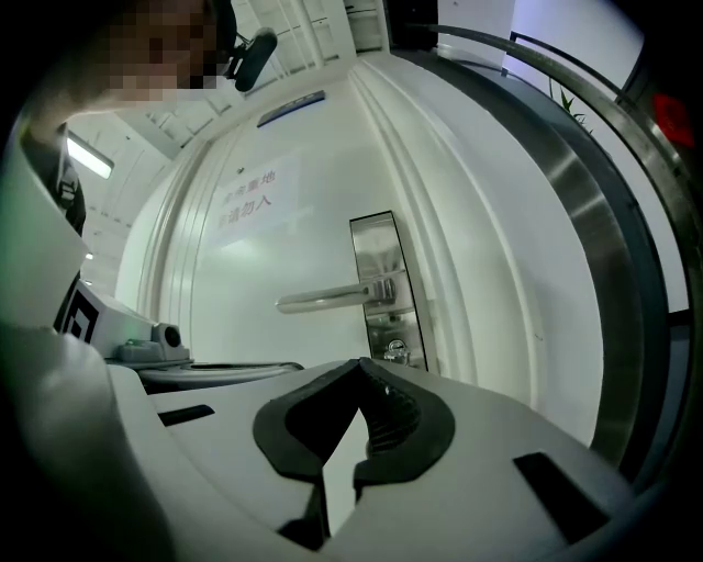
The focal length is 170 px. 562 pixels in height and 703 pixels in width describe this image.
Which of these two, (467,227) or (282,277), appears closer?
(467,227)

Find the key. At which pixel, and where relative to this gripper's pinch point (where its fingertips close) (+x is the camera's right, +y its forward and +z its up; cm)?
(397, 350), offset (5.9, 8.6, -3.5)

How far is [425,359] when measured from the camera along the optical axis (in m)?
0.187

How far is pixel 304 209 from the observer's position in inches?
11.50

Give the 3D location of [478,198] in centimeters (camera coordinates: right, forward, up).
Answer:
(16.0, 17.3, 10.5)

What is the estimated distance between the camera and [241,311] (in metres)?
0.273

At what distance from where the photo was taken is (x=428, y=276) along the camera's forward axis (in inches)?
7.50

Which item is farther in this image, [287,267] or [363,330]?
[287,267]

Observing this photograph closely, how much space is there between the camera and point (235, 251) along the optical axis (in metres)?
0.311

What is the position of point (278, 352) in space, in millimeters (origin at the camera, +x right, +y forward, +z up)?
(-122, 240, -118)

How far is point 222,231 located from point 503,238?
54.3 centimetres

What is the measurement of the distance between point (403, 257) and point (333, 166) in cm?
24.8

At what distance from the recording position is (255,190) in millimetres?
346

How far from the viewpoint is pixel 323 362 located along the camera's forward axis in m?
0.221

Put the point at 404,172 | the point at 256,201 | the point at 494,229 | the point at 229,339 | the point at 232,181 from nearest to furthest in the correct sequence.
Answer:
the point at 494,229 < the point at 404,172 < the point at 229,339 < the point at 256,201 < the point at 232,181

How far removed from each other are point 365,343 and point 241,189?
1.591 ft

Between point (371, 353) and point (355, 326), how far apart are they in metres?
0.043

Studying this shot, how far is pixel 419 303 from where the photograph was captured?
209mm
